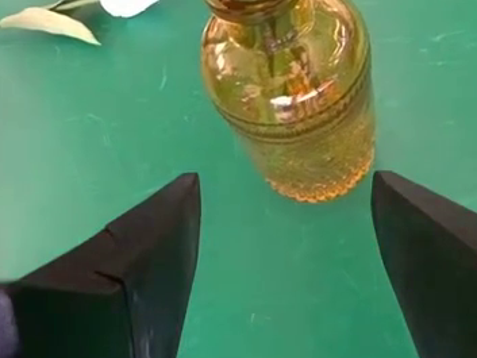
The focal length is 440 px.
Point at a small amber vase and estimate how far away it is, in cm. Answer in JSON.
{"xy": [284, 38], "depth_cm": 13.9}
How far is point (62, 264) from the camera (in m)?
0.064
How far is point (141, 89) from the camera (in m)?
0.291
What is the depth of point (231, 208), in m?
0.234
